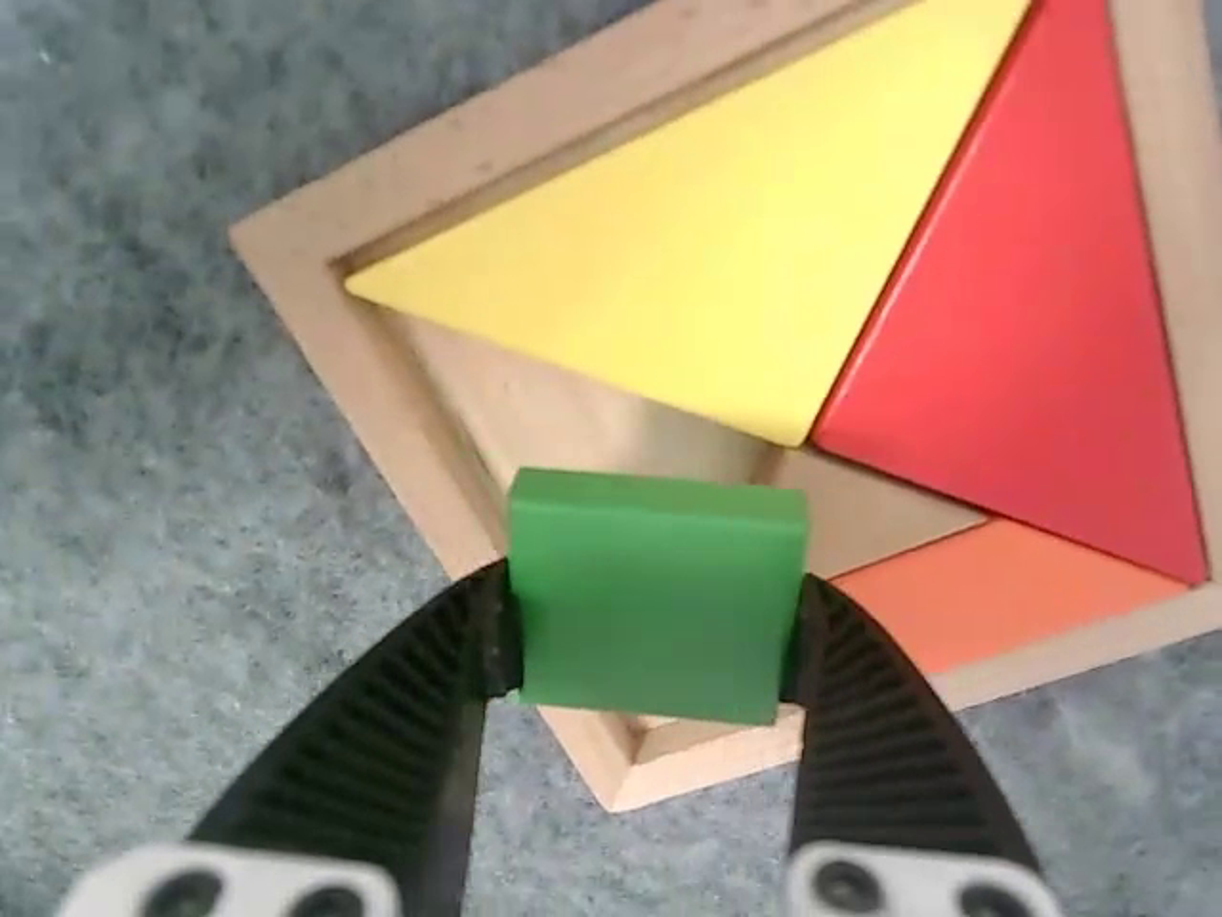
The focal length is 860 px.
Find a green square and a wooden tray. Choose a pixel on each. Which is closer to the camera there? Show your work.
Green square: at (655, 587), depth ≈ 11.4 cm
Wooden tray: at (447, 411), depth ≈ 13.5 cm
Depths: 11.4 < 13.5
Closer: green square
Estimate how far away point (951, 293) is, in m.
0.119
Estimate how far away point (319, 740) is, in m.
0.089
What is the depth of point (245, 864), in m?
0.072
